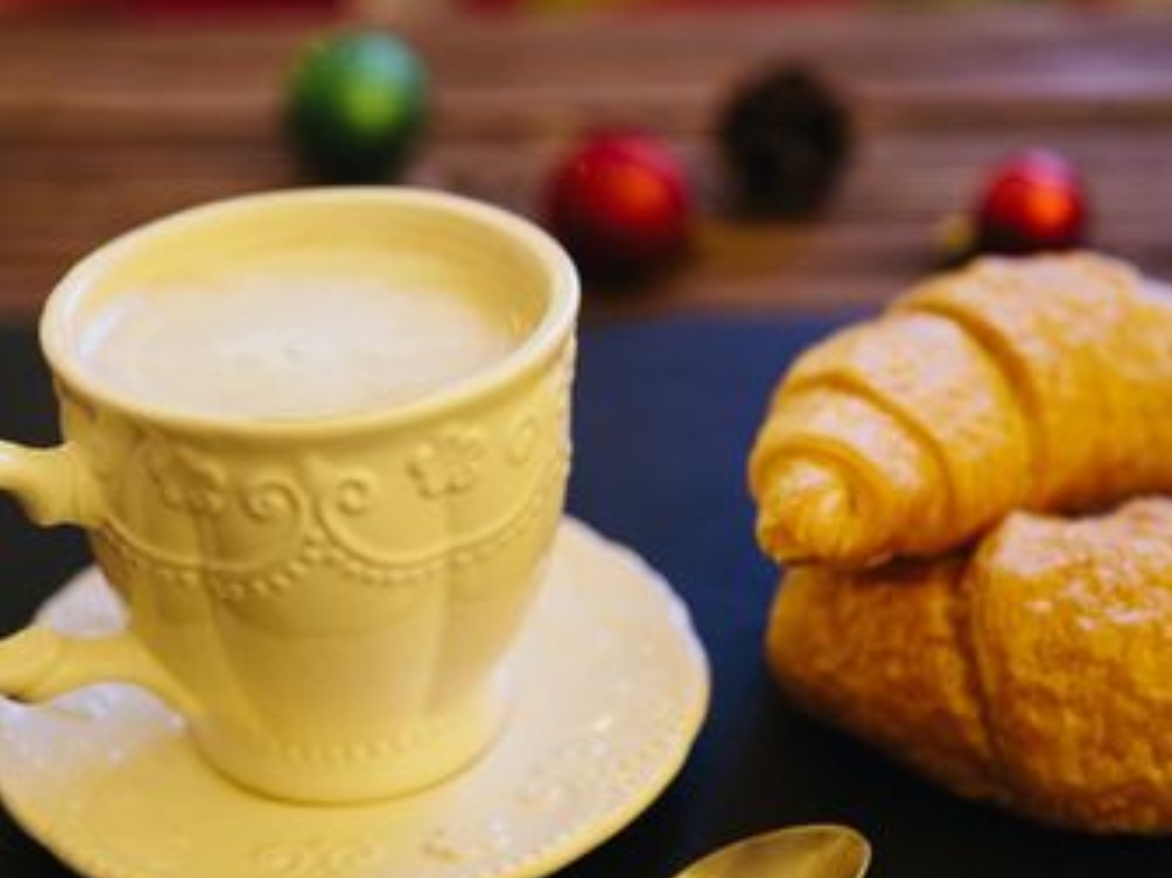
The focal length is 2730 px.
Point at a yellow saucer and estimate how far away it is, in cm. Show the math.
Location: (386, 848)
Endpoints: (22, 827), (701, 715)
Span in pixels = √((701 - 22)² + (827 - 715)²) = 688 px
Real span ≈ 12.1 cm
Depth = focal length × real span / span in pixels = 2730 × 12.1 / 688 = 48.0 cm
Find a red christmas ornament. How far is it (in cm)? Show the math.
Location: (620, 208)
Endpoints: (606, 134), (638, 278)
Span in pixels = √((638 - 606)² + (278 - 134)²) = 148 px
Real span ≈ 3.8 cm
Depth = focal length × real span / span in pixels = 2730 × 3.8 / 148 = 70.1 cm
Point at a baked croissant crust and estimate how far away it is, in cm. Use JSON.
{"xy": [1124, 662], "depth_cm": 46.9}
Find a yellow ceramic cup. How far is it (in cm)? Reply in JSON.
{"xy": [285, 519], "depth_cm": 44.4}
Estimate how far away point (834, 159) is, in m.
0.75
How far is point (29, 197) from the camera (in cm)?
77.8
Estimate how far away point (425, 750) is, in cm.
48.3
